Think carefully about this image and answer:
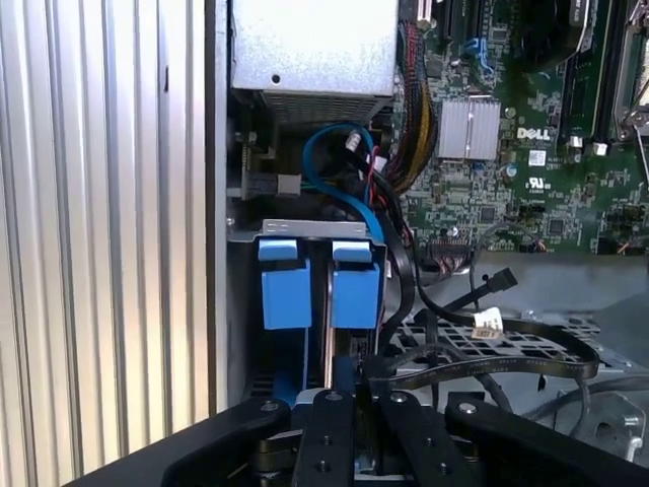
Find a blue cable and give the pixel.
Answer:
(343, 196)

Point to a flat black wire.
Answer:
(489, 366)

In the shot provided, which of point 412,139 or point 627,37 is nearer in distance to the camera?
point 412,139

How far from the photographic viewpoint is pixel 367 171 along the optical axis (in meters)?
0.224

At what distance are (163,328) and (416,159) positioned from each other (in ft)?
0.792

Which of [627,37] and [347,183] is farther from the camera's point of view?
[627,37]

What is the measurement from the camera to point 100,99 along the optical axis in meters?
0.300

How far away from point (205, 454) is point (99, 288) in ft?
0.921

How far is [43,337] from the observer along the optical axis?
0.325 m

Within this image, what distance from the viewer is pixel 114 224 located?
1.033ft

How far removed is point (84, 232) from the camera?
1.031 feet

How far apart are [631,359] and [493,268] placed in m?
0.110

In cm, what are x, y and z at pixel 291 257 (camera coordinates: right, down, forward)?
(-1.4, 0.4, 16.9)

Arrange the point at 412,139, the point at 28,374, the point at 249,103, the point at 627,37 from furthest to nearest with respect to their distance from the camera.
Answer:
the point at 28,374, the point at 627,37, the point at 412,139, the point at 249,103

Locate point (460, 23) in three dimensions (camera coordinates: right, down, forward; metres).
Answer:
(0.098, -0.162, 0.287)

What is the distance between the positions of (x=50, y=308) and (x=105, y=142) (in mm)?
142

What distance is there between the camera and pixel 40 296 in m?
0.320

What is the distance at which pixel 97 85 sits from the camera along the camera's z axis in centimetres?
29.8

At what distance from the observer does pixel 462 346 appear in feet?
0.930
